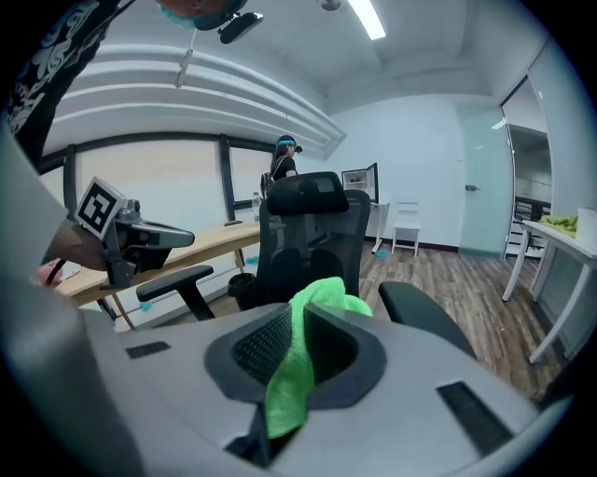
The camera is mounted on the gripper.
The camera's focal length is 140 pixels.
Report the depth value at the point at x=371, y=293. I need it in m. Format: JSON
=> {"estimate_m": 1.21}
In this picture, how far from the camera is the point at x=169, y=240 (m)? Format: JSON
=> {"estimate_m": 0.18}
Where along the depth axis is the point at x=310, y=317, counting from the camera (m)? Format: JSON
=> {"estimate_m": 0.10}
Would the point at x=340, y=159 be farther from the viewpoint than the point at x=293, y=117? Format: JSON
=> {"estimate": true}
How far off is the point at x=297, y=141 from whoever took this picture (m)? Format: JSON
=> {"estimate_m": 2.04}
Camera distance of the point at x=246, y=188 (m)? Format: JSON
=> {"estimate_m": 1.76}
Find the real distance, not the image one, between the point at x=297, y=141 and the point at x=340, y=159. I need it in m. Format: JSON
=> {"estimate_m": 0.91}
